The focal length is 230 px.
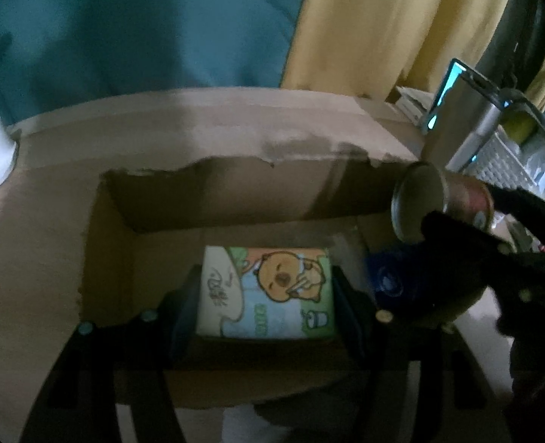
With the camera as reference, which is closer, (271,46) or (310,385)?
(310,385)

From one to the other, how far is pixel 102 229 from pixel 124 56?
30.1 centimetres

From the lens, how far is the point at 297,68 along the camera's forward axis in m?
0.323

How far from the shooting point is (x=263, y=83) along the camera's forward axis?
345mm

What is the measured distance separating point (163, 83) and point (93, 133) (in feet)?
0.460

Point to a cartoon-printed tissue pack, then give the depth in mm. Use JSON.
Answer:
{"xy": [267, 289], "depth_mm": 100}

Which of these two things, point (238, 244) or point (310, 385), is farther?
point (238, 244)

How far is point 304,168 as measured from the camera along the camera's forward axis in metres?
0.152

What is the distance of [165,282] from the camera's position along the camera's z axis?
0.151m

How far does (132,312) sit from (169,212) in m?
0.078

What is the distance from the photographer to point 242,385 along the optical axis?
0.283 ft

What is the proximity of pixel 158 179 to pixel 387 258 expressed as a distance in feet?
0.571

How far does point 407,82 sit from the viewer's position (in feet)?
1.333

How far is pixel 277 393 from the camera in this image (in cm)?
7.5

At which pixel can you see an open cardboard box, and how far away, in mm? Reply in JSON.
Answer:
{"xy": [115, 209], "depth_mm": 129}

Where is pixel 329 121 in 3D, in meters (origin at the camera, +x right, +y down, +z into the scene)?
(0.084, -0.146, 0.313)

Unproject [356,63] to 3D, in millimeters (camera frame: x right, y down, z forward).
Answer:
(148, -269, 316)

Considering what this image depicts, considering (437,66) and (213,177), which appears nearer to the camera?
(213,177)

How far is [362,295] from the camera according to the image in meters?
0.091
